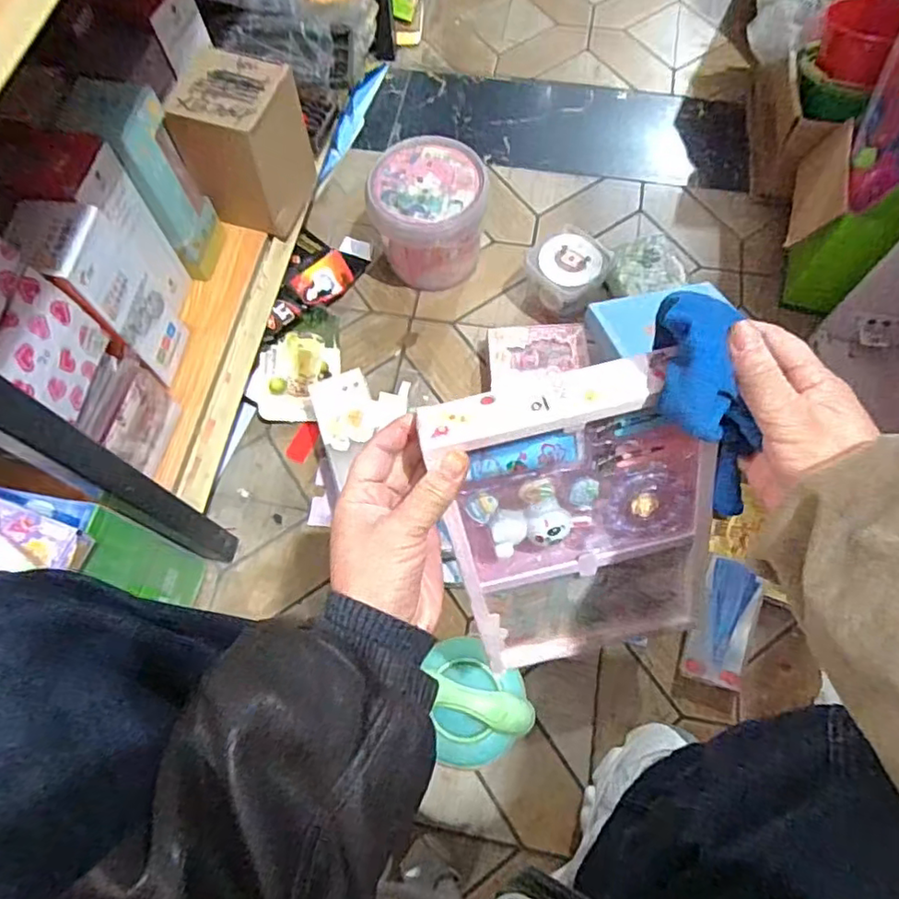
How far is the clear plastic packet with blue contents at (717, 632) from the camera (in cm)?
66.4
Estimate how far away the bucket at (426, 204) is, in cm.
83.1
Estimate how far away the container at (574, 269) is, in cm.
81.8
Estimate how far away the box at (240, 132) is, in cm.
70.8
